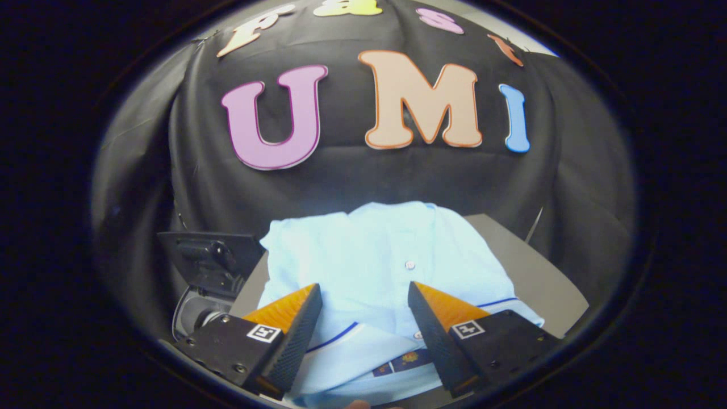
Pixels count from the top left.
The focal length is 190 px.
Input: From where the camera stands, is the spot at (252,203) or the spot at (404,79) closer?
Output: It's the spot at (404,79).
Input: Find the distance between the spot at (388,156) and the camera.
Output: The spot at (388,156) sits about 42.0 centimeters away.
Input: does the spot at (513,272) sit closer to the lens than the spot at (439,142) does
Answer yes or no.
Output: Yes.
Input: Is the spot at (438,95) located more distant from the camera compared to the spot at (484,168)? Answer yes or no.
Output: No.
